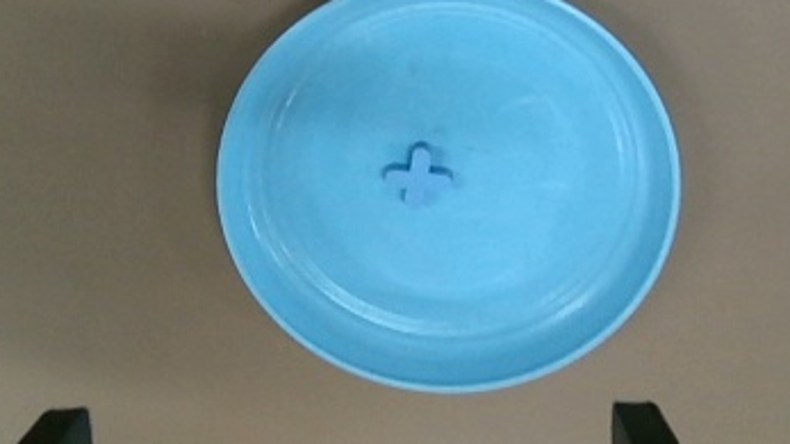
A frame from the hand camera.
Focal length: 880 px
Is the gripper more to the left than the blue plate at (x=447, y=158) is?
yes
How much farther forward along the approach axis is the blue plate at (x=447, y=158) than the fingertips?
226 millimeters along the approach axis.
